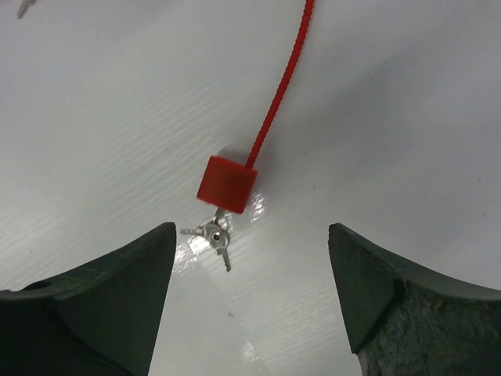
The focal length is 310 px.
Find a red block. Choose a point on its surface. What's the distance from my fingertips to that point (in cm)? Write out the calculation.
Where the fingertips would meet: pixel (251, 229), depth ≈ 14.9 cm
Red block: pixel (227, 183), depth ≈ 20.2 cm
Ahead = object depth - fingertip depth = 20.2 - 14.9 = 5.3 cm
Right of the fingertips ≈ -1.6 cm
Down from the fingertips ≈ -2.4 cm
Distance = √(ahead² + right² + down²) = √(5.3² + (-1.6)² + (-2.4)²) = 6.0 cm
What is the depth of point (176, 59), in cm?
21.3
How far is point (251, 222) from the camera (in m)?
0.222
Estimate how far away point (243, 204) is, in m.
0.204
